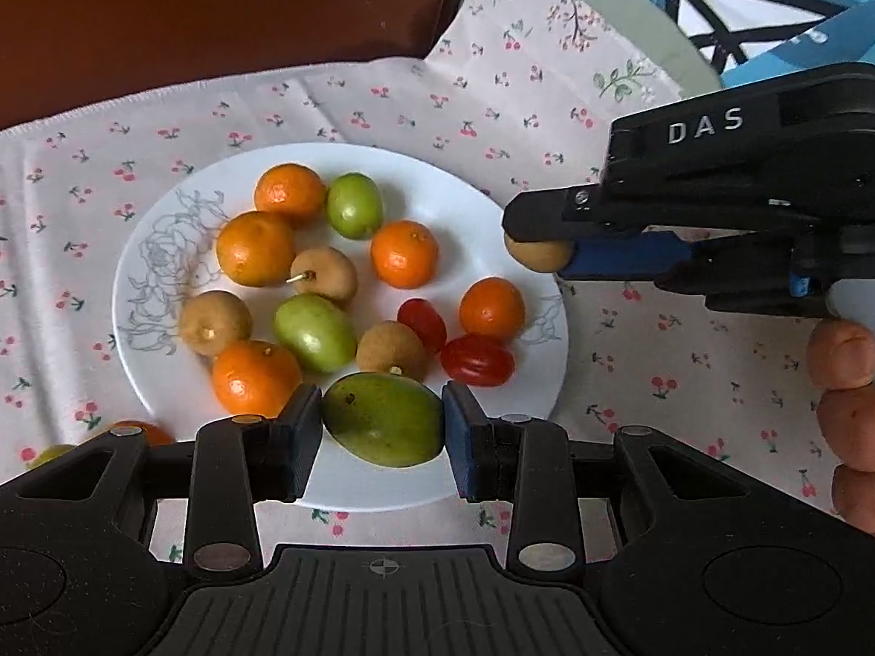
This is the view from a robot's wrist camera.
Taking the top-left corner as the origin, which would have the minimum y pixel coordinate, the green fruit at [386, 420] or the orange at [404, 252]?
the orange
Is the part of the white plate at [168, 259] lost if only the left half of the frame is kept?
no
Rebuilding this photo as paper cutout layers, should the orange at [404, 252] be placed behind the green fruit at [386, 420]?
yes
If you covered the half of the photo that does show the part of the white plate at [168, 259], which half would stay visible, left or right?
right
